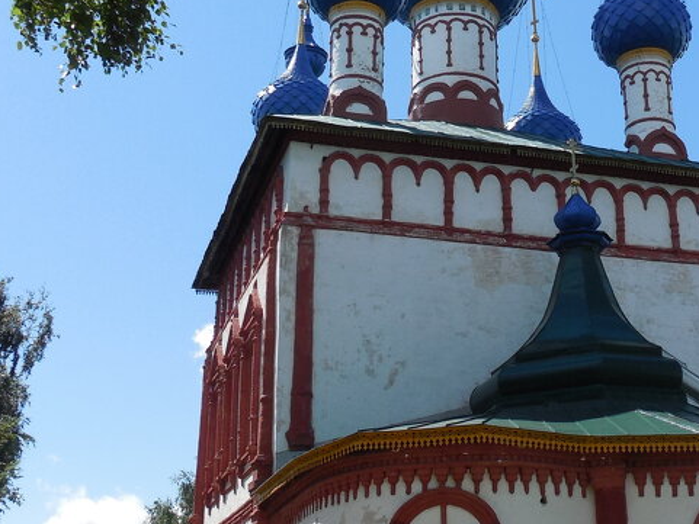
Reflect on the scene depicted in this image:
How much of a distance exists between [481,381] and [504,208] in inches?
97.9

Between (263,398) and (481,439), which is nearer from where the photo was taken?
(481,439)

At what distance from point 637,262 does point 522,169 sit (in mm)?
2098

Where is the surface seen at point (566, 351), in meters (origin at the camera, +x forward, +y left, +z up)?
(12.88, -2.50, -1.04)

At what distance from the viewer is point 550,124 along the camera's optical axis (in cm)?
2471

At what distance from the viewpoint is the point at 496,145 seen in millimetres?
15299

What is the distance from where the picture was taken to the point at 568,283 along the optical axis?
1376 cm

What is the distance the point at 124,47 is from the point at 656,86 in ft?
43.9

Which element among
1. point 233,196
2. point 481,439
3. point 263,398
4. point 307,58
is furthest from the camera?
point 307,58

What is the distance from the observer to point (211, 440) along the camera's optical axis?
19697 mm

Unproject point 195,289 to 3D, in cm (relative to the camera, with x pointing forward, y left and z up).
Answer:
(2196, 288, -52)

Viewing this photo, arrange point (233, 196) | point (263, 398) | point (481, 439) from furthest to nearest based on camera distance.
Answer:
point (233, 196) → point (263, 398) → point (481, 439)

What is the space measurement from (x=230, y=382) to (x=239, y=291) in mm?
1446

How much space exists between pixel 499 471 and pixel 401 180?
17.7 ft

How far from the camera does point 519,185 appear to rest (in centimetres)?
1557

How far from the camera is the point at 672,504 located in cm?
1083

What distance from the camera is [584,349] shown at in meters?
12.8

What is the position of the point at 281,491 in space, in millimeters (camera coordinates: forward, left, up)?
(12822, 738, -2553)

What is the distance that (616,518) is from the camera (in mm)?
10747

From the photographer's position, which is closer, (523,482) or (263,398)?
(523,482)

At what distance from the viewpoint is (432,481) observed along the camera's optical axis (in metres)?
10.9

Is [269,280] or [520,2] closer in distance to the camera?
[269,280]

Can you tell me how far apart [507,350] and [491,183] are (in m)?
2.36
